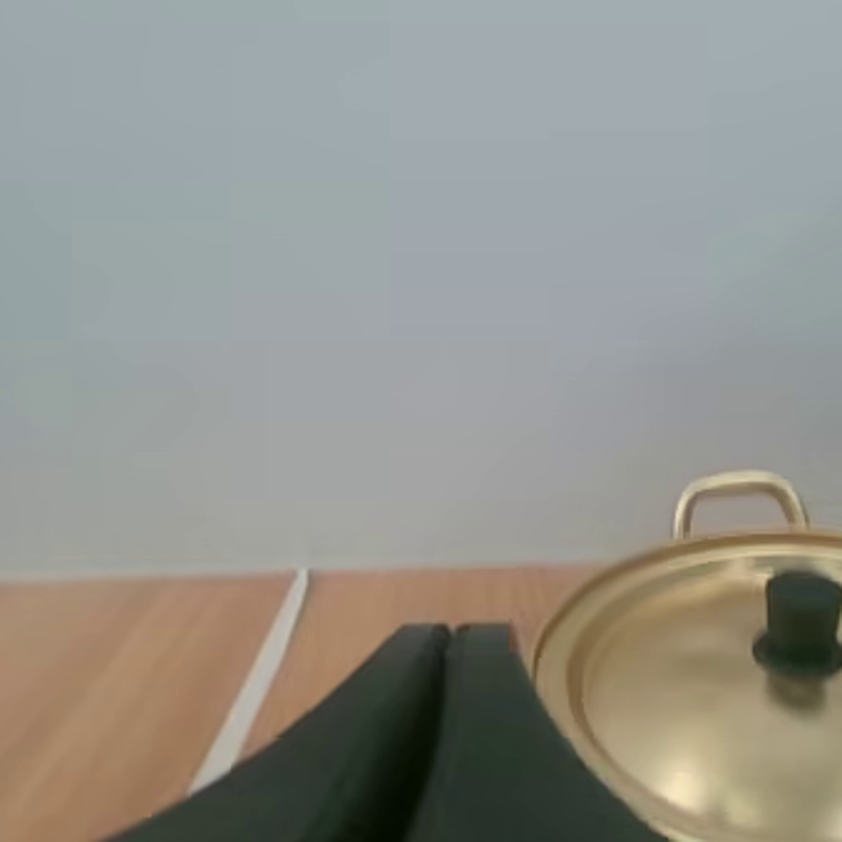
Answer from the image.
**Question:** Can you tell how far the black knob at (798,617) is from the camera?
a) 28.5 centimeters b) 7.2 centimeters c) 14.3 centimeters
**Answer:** a

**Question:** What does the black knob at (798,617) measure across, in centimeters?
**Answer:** 2.1 centimeters.

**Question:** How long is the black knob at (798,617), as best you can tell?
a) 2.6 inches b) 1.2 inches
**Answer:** b

